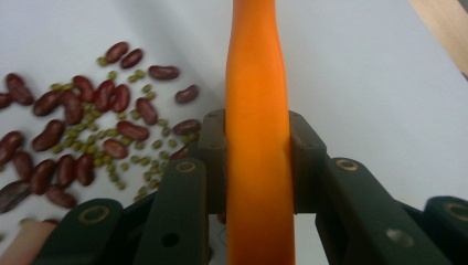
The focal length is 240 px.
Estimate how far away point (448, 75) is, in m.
0.208
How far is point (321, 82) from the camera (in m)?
0.169
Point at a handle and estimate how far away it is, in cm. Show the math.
Pixel: (256, 83)
Edge pixels: (226, 133), (289, 131)
Size in pixels = sqrt((289 - 226)^2 + (133 - 131)^2) = 63 px
Actual size ≈ 2.1 cm
Depth = focal length * actual size / size in pixels = 240 * 2.1 / 63 = 8.0 cm
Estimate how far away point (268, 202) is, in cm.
7.3
